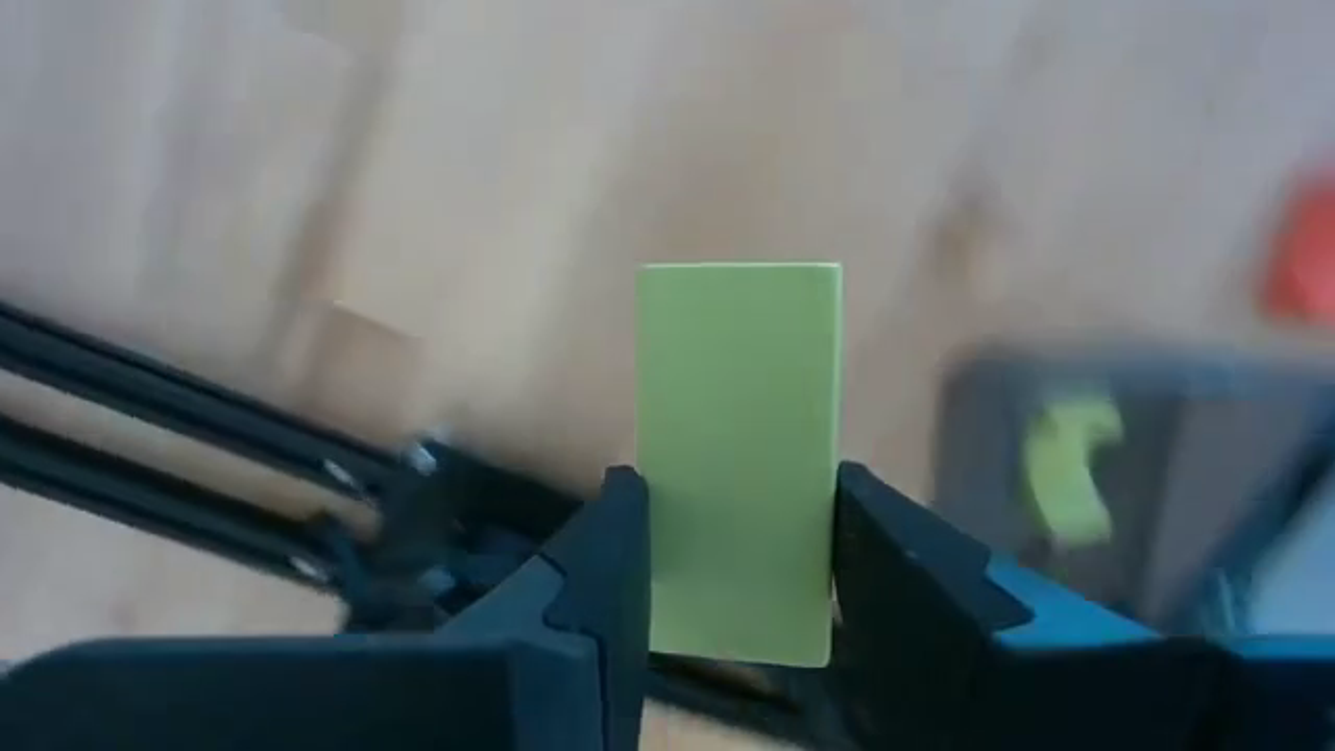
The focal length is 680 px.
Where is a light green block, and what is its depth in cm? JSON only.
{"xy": [739, 322], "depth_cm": 8.5}
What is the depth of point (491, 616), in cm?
6.1
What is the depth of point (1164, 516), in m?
0.35
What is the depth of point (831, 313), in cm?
8.3
